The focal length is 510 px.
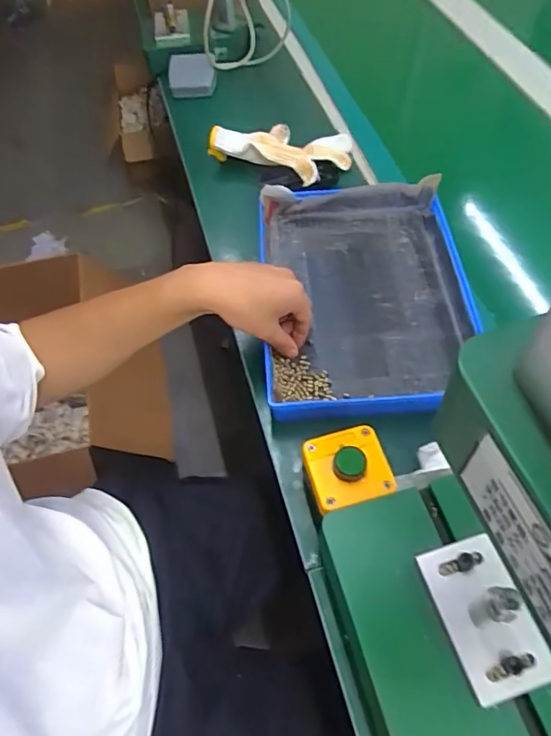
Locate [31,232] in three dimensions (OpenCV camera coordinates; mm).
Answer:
(-871, -485, 1825)

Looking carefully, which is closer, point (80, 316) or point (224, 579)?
point (80, 316)

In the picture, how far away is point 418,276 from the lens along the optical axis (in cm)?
63.7

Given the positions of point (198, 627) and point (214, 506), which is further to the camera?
point (214, 506)

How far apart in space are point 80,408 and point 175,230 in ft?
1.93

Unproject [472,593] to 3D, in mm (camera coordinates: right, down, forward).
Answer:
(144, 164, 372)

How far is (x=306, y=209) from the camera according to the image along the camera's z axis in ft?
2.24

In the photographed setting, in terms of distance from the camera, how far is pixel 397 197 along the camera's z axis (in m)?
0.68

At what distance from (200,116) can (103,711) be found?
2.827ft

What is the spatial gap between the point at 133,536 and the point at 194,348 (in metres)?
0.95

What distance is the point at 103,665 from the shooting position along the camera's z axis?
1.432 ft

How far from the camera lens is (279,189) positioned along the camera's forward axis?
67.2 cm

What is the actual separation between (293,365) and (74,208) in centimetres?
176.0

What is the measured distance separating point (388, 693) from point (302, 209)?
0.55 m

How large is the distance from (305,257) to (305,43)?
67.6 cm

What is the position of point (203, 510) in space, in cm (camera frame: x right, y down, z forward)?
(-9.2, 18.0, 65.2)

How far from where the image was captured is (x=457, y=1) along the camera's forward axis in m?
1.08

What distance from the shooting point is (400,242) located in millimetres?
668

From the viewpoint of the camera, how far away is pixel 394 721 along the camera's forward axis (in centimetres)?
34.7

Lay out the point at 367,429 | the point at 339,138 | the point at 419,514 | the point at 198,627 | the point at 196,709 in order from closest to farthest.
1. the point at 419,514
2. the point at 367,429
3. the point at 196,709
4. the point at 198,627
5. the point at 339,138

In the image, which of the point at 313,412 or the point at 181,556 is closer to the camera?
the point at 313,412

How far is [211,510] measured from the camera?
0.66m

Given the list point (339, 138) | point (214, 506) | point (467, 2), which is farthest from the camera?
point (467, 2)
